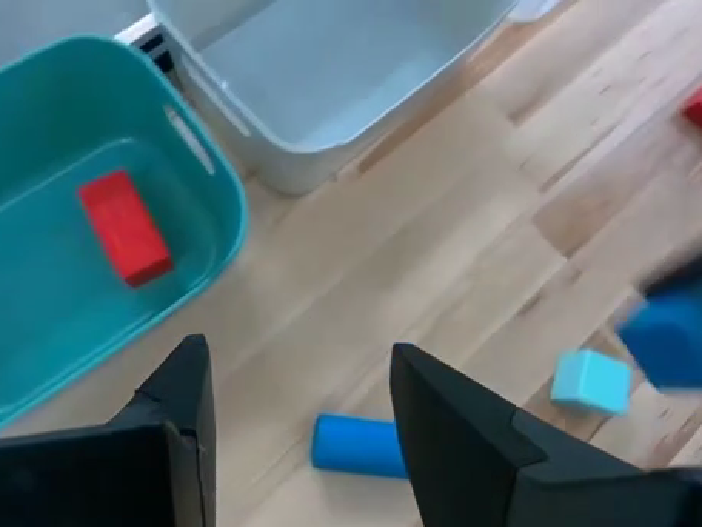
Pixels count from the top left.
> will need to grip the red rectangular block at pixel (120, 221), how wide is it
~0.031 m.
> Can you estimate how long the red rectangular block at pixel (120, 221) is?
~0.065 m.
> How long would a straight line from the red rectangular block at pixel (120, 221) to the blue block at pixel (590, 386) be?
~0.285 m.
